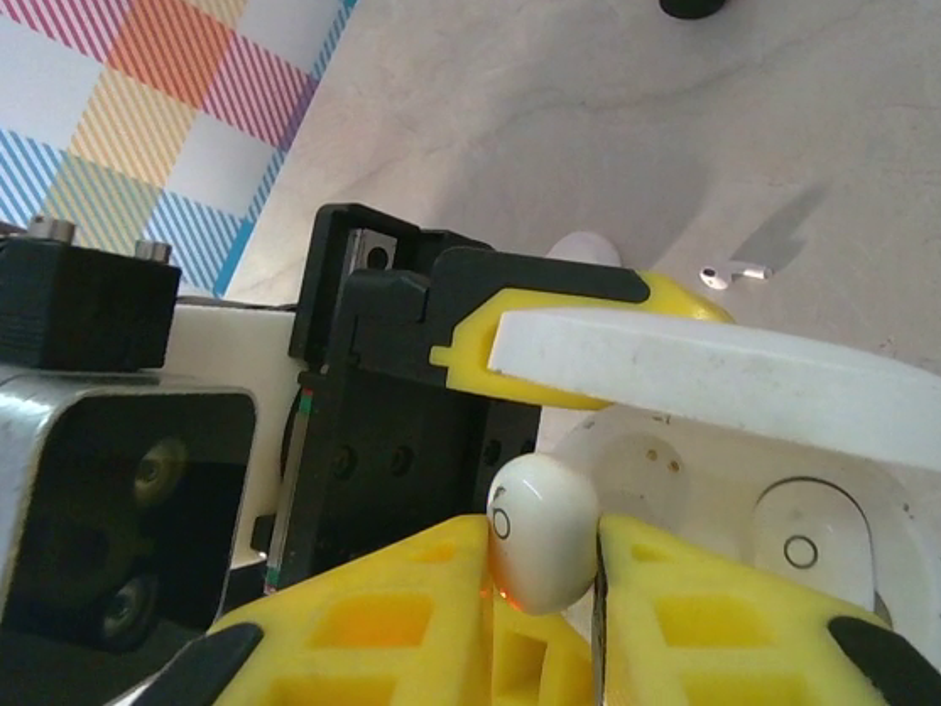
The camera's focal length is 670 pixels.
If the open lid is towed to the left on screen, is it being pulled toward the white earbud at 538,534? -> yes
Suppose the robot picks up the open lid, then the white earbud at 538,534. Which way does its hand move between the picks, right or left? -> left
Once the picture is rotated 180 degrees, which would have the larger top-origin y pixel value, the open lid or the white earbud at 538,534? -> the open lid
